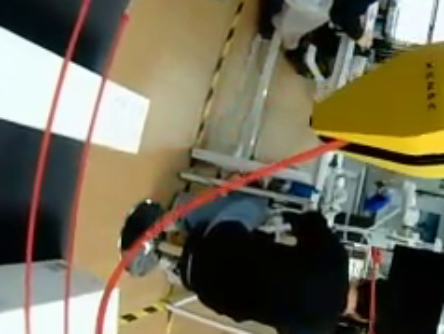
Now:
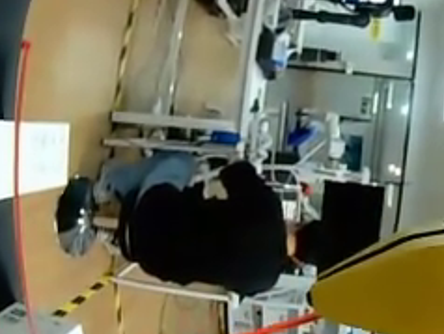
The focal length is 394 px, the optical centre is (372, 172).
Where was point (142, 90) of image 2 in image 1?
[225, 134]
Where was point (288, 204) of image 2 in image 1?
[355, 262]
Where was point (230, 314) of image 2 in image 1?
out of view
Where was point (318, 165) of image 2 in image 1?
[391, 231]
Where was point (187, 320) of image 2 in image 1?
out of view
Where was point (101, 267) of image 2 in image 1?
[158, 293]
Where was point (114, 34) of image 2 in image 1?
[203, 75]
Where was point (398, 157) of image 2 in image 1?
out of view
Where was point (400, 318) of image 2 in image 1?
[383, 110]
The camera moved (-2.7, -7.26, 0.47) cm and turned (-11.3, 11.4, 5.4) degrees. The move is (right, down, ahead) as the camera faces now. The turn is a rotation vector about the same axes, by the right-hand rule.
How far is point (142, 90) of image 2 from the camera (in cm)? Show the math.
Same point in image 1: (225, 134)
Lens distortion: too large to triangulate
Depth ≈ 198.7 cm
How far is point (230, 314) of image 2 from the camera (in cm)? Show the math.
Same point in image 1: out of view, so can't triangulate
Depth ≈ 423.4 cm
